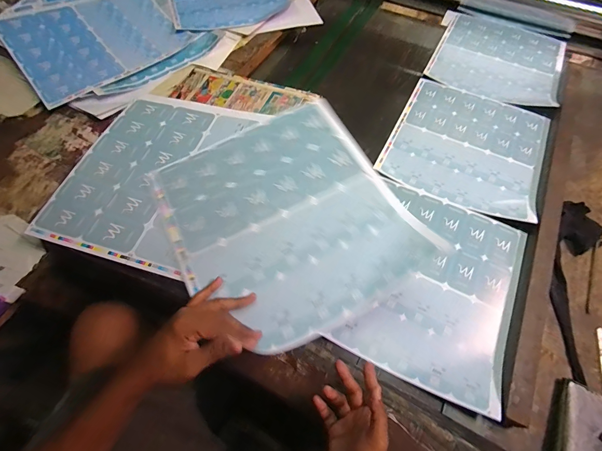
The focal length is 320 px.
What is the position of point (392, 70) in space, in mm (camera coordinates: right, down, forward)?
(275, -468, 955)

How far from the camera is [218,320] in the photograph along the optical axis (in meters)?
0.390

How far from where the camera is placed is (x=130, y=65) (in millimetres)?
805

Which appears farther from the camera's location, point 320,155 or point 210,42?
point 210,42

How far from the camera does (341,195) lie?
0.543 m

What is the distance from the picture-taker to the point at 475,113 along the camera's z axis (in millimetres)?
860

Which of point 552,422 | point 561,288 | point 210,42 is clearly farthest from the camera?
point 210,42

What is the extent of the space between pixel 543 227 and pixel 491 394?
354 millimetres

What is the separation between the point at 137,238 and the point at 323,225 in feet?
1.004

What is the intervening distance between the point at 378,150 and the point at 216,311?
575 mm

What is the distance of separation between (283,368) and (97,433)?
272 mm

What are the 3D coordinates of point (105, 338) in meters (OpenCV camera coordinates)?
(-0.316, 0.182, 0.511)

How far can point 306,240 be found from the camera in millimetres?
502

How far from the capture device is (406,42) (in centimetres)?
101.7

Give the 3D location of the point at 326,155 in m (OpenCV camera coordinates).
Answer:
(0.046, -0.128, 0.575)

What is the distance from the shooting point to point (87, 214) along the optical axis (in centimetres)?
54.1

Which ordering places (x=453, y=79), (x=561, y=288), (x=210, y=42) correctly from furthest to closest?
1. (x=453, y=79)
2. (x=210, y=42)
3. (x=561, y=288)

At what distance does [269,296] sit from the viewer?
0.449 meters

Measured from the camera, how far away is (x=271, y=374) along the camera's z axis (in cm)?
53.5

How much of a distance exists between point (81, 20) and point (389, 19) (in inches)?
36.86

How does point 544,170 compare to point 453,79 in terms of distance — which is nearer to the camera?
point 544,170

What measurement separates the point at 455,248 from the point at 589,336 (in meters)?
0.273

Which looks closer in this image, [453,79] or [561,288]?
[561,288]
